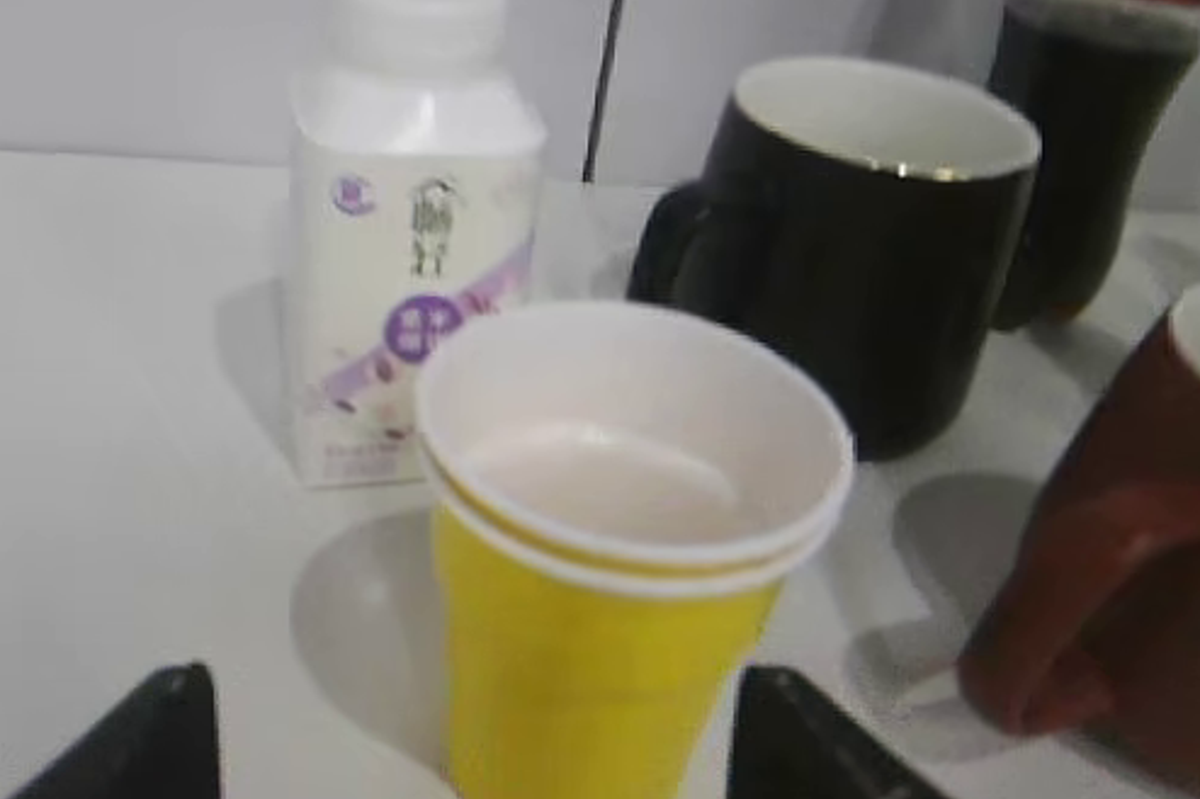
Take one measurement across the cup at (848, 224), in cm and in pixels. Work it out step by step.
Real span ~ 8.7 cm
Opposite edges: (716, 137), (990, 317)
Apparent span = sqrt((990 - 716)**2 + (317 - 137)**2) = 328 px
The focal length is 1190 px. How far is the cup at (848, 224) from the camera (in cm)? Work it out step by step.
Distance = focal length * real span / apparent span = 1190 * 8.7 / 328 = 31.6 cm
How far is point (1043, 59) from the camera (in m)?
0.369
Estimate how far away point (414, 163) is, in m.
0.259
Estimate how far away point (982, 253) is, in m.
0.306
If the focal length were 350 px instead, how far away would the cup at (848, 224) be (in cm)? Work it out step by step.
Distance = focal length * real span / apparent span = 350 * 8.7 / 328 = 9.3 cm
